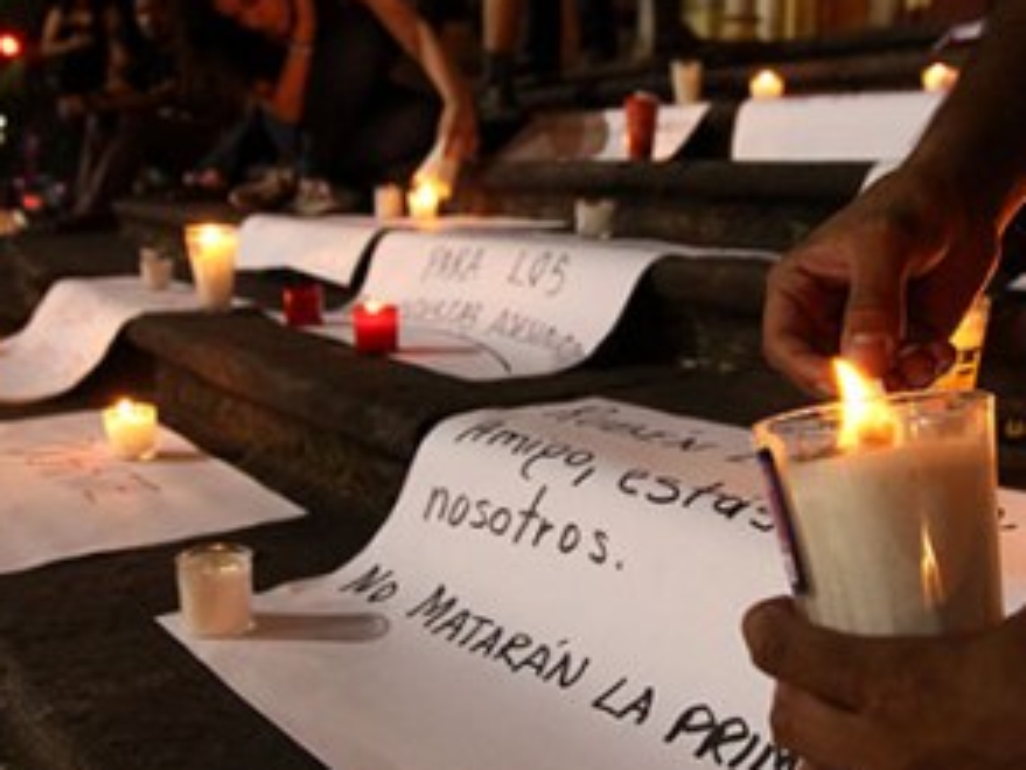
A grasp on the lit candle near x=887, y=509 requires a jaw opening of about 6 cm.
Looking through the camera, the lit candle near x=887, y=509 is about 36 cm away.
